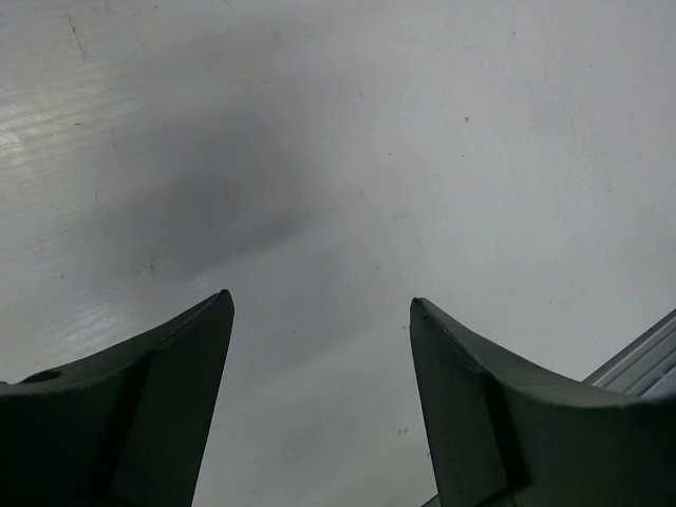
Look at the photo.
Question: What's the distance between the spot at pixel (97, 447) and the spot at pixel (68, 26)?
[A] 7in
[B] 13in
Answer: A

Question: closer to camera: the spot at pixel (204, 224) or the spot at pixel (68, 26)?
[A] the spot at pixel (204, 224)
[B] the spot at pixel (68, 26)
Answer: B

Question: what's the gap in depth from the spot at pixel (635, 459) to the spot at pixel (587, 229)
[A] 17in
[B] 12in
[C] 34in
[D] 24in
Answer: B

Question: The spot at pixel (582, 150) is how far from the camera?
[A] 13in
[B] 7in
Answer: A

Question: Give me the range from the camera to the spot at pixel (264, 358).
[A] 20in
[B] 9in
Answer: B

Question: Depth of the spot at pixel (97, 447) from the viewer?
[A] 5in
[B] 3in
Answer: B

